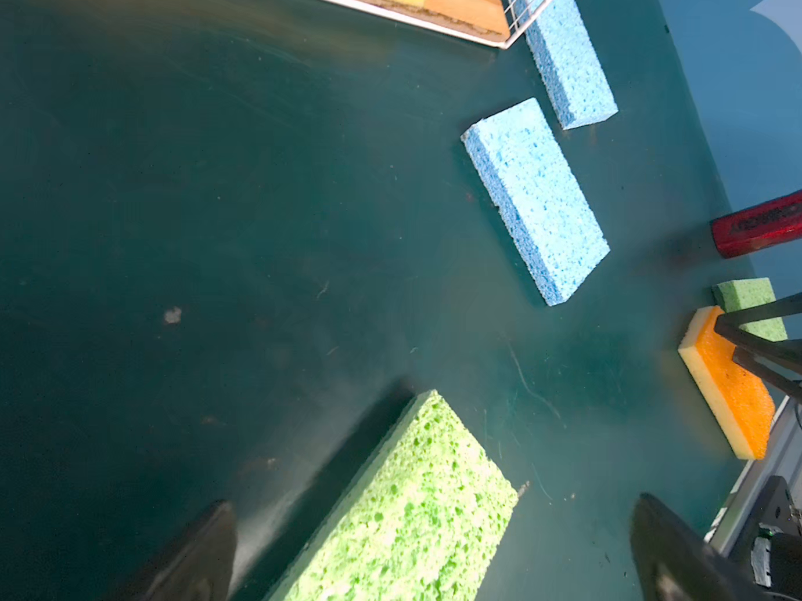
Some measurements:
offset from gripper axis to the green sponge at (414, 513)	left by 0.3 inches / down by 2.3 inches
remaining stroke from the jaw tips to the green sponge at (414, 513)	1.6 inches
